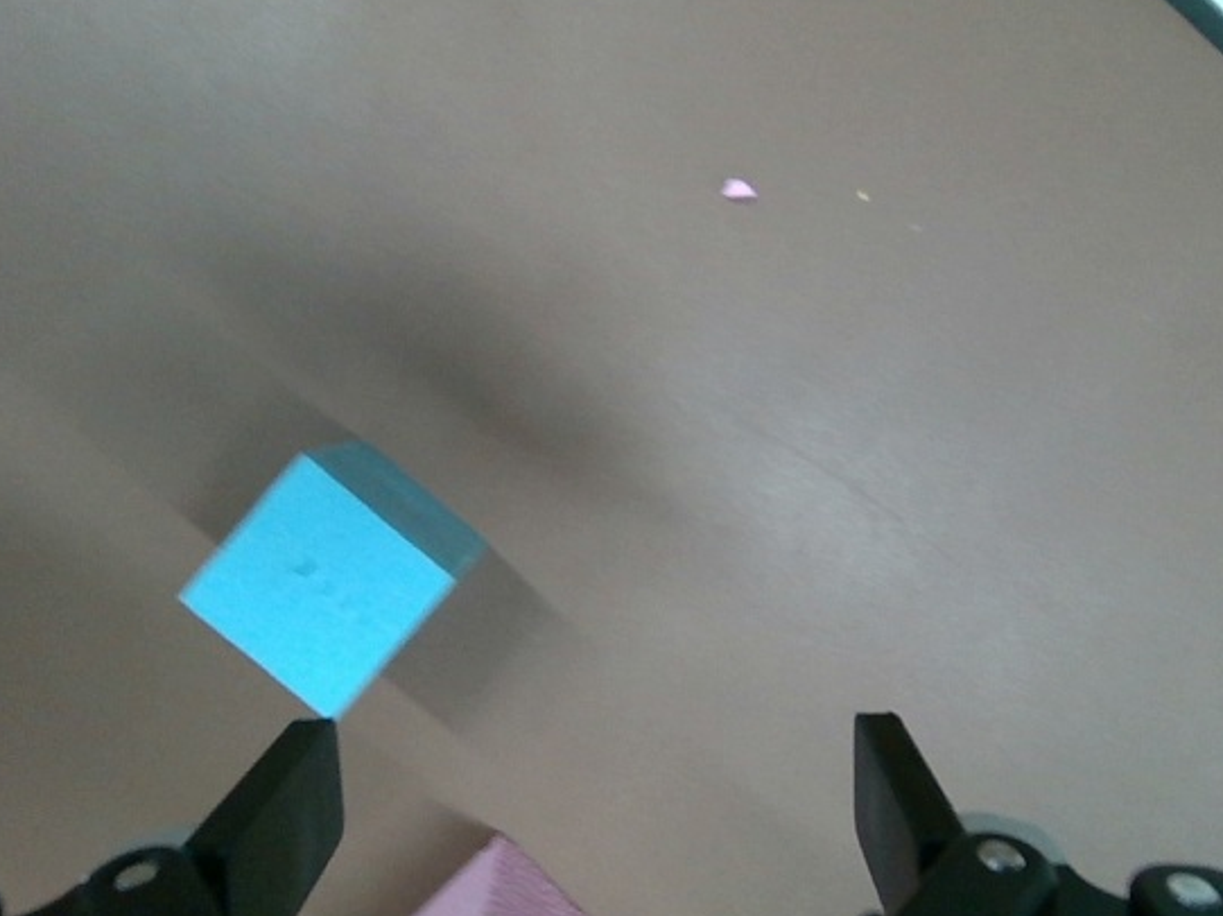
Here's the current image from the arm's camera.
<question>How far is the pink cube @ (x=502, y=901) to the light blue block @ (x=347, y=552)?</question>
<answer>13.4 cm.</answer>
<question>I'm wondering whether the light blue block @ (x=347, y=552) is less wide than 9.2 cm. Answer yes or no.</question>
<answer>Yes.</answer>
<question>the depth at the light blue block @ (x=347, y=552)?</question>
<answer>26.3 cm.</answer>
